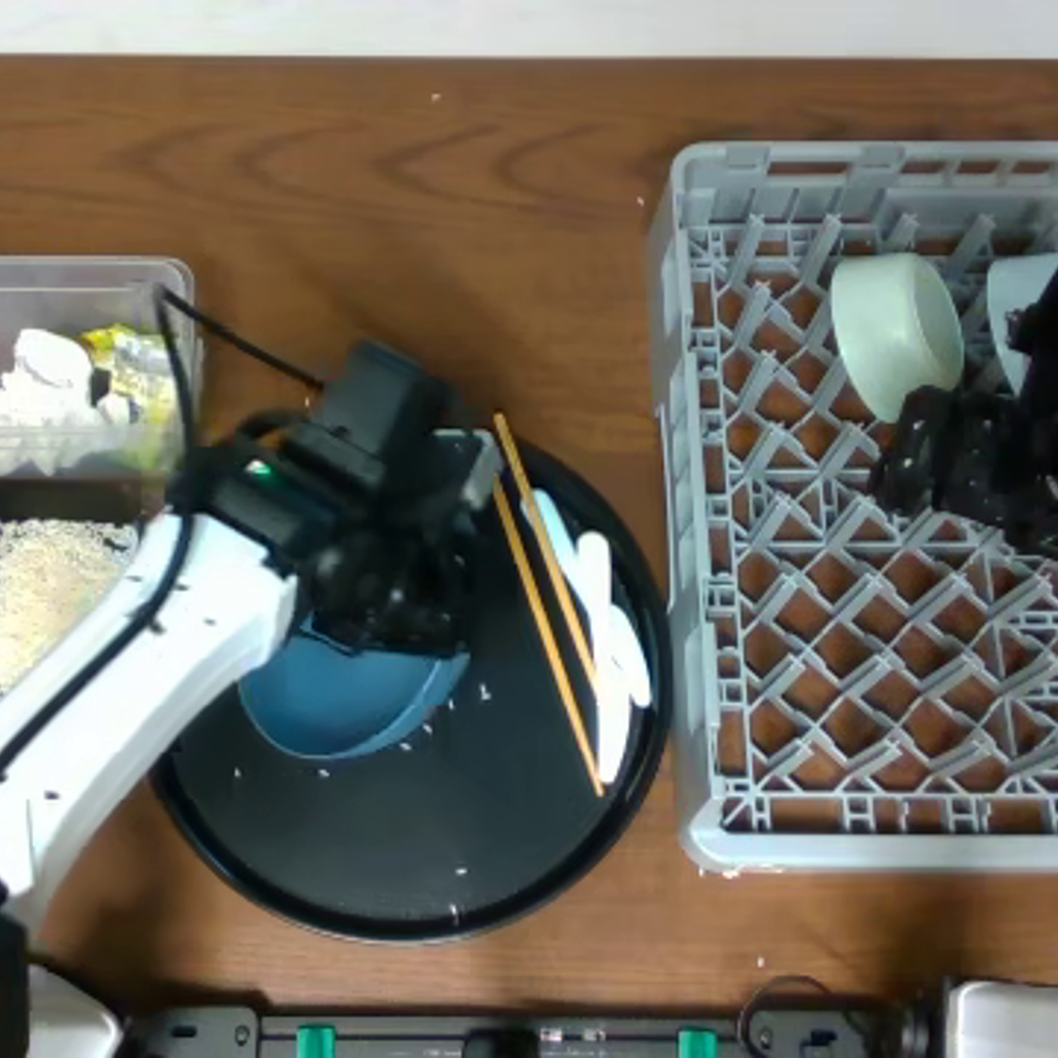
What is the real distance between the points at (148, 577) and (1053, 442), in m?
0.419
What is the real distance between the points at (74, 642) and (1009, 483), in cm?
45.5
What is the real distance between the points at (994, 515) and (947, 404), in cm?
6.6
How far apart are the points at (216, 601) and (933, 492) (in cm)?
38.0
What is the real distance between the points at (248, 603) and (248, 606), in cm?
0.1
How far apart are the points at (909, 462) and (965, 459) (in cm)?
2.8
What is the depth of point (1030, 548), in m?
0.688
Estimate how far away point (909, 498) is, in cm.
70.0
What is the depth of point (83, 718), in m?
0.467
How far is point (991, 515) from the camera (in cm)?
67.5
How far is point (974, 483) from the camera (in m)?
0.676
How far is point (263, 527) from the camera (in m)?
0.545
